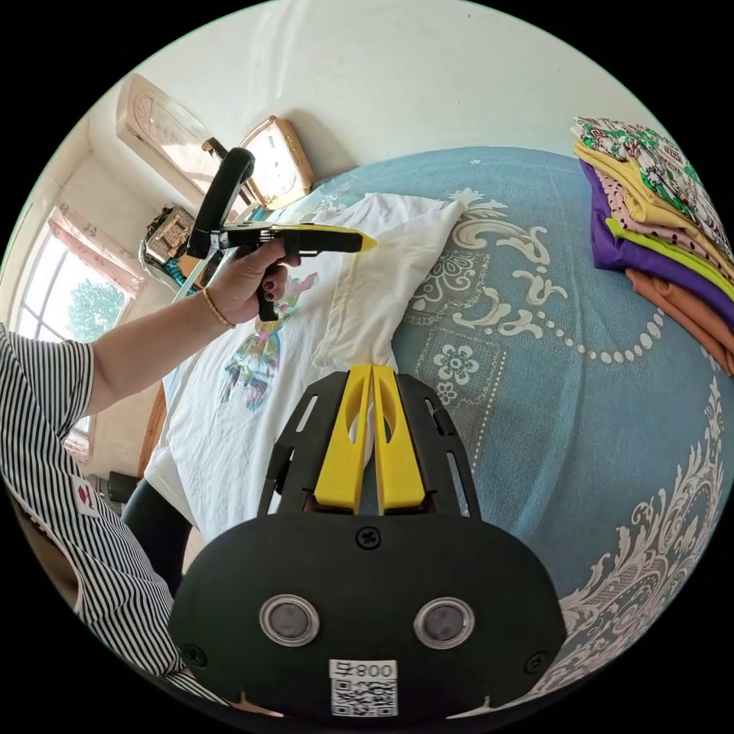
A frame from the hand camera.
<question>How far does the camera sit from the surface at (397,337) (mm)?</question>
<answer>217</answer>
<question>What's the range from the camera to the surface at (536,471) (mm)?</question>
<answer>115</answer>
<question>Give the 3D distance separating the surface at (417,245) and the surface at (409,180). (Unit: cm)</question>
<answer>26.3</answer>
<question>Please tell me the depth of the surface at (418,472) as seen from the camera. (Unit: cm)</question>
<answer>6.6</answer>
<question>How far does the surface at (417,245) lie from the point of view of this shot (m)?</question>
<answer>0.248</answer>
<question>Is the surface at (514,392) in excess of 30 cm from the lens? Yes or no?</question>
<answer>No</answer>
